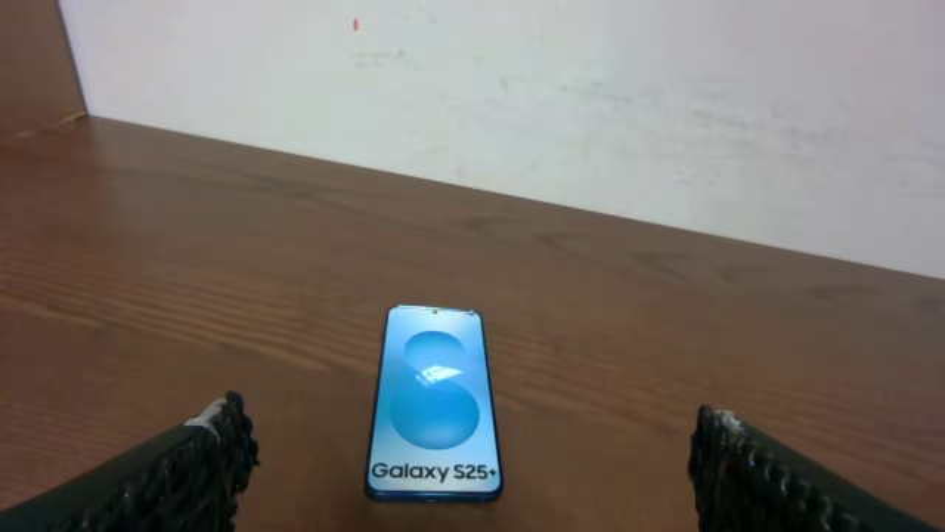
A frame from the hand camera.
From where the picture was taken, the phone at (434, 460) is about 26.8 cm away.
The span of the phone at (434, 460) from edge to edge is 7.3 cm.
